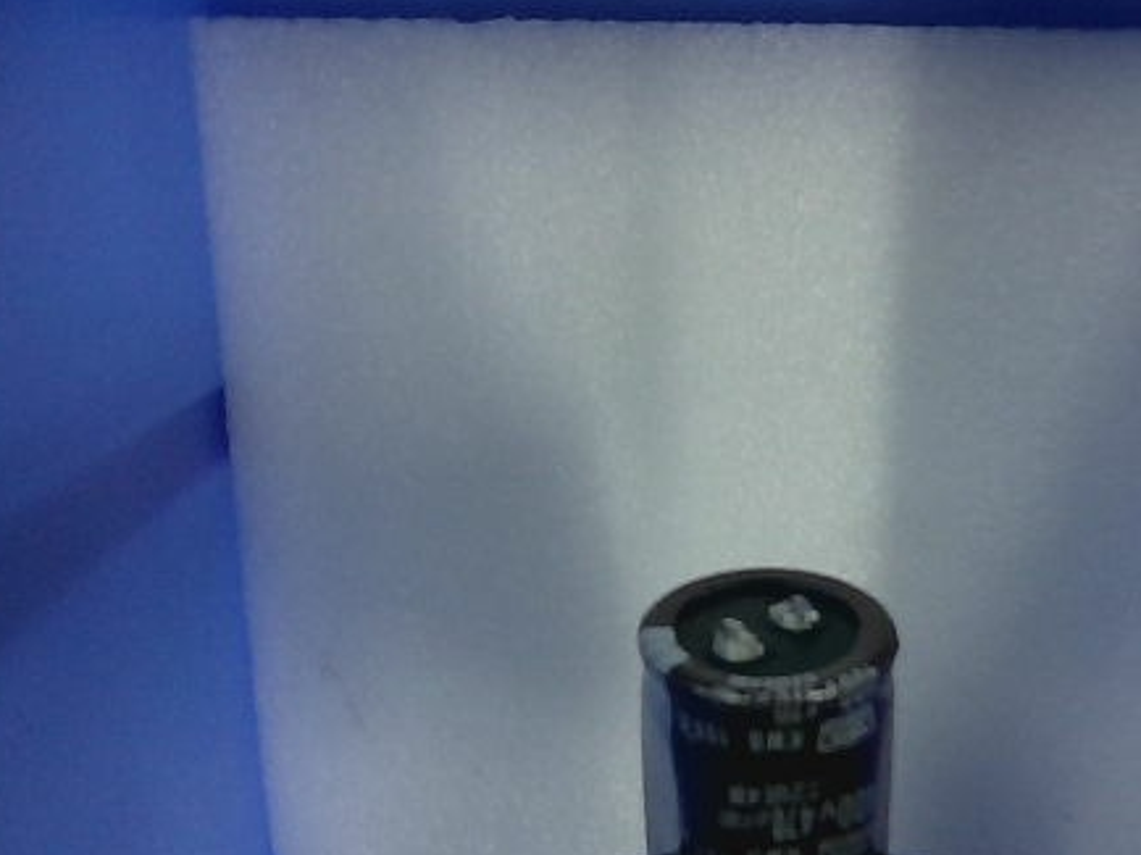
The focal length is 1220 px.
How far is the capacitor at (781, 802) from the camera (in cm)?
14.8
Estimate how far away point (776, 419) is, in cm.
23.0
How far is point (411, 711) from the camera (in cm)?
23.9
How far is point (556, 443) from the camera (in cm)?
22.9
